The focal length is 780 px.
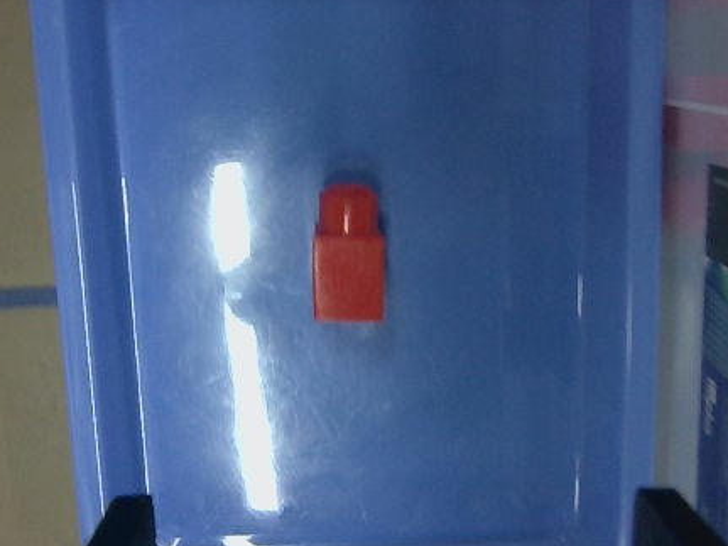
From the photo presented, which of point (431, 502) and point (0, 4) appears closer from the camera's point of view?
point (0, 4)

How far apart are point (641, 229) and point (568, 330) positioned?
0.220 ft

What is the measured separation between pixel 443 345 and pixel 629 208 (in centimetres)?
10.8

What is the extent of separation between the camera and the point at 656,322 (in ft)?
1.134

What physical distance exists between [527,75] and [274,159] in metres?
0.122

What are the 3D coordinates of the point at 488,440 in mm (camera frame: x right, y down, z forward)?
(61, 82, 394)

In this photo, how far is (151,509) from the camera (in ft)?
0.473

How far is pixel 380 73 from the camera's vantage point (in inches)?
13.92

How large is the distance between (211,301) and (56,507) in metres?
0.136

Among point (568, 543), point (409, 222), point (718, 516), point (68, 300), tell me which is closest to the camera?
point (718, 516)

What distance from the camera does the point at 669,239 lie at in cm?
34.2

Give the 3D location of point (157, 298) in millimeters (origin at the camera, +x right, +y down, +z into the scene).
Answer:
(-99, 12, 372)

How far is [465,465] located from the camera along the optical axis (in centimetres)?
39.7

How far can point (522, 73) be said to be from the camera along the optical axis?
1.167 ft

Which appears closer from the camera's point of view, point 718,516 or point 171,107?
point 718,516

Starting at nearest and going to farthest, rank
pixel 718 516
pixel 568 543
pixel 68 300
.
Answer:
pixel 718 516
pixel 68 300
pixel 568 543

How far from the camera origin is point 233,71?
0.350 m

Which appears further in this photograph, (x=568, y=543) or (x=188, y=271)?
(x=568, y=543)

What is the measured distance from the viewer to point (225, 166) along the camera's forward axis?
360 millimetres

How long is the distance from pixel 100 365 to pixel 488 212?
19.2cm

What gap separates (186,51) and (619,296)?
0.222 m

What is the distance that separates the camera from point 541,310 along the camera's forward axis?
1.249ft

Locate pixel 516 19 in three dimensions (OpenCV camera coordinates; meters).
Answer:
(0.068, -0.114, 0.350)
